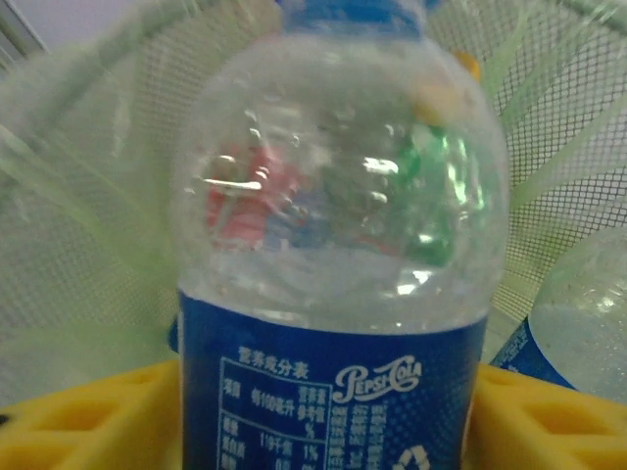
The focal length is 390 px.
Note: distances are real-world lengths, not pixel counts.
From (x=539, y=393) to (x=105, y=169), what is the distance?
14.6 cm

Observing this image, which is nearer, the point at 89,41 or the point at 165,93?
the point at 89,41

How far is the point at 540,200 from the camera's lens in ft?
0.676

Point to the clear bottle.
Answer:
[333,196]

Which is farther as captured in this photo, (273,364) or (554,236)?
(554,236)

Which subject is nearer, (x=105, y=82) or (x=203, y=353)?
(x=203, y=353)

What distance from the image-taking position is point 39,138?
0.116m

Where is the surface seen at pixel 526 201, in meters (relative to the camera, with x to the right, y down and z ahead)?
(0.120, -0.019, 0.215)

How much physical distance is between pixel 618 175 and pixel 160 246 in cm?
21.1

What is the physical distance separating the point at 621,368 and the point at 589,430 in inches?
3.88

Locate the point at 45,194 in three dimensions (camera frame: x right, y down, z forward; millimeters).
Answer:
(-85, -13, 121)

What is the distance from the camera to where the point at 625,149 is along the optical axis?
0.533 feet

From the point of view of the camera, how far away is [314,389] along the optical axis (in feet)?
0.191

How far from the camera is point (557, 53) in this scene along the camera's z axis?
0.161 m

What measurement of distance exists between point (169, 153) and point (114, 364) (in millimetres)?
90

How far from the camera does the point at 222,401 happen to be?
64 mm

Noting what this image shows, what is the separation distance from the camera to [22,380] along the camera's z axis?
4.24 inches

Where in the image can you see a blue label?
(328,397)

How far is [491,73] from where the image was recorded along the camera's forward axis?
17.9 centimetres
